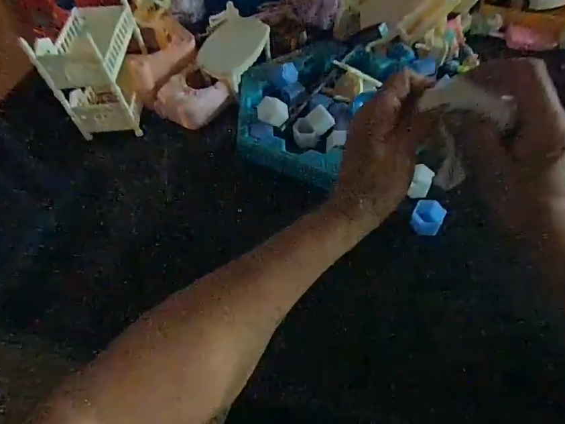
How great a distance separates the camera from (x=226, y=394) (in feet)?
0.811

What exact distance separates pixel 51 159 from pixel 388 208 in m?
0.328

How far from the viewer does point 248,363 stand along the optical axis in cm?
25.8

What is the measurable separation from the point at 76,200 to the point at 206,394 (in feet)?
0.873

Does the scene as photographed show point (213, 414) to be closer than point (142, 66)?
Yes

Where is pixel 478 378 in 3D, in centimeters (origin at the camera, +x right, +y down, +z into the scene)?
(14.8, 12.5, 27.7)

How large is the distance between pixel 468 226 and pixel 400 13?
29.6cm

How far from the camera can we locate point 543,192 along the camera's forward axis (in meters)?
0.249

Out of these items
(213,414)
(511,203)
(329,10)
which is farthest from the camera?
(329,10)

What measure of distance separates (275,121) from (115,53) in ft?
0.564

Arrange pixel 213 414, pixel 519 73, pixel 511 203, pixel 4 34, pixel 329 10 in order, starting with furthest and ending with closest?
pixel 329 10 → pixel 4 34 → pixel 511 203 → pixel 213 414 → pixel 519 73

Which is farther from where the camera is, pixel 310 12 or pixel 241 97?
pixel 310 12

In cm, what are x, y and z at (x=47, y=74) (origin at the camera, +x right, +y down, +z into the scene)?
(-21.9, -12.9, 36.0)

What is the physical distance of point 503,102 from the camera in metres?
0.226

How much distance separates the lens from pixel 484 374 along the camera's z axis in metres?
0.275

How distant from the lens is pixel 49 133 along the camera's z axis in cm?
37.6

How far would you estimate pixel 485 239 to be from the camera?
0.286m

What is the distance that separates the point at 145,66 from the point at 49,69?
0.292 feet

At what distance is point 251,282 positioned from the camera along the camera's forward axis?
0.878ft

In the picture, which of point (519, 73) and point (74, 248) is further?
point (74, 248)

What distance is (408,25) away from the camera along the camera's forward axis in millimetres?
447

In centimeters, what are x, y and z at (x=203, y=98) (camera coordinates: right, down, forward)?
(-8.5, -12.2, 40.7)

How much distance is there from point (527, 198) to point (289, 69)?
0.277m
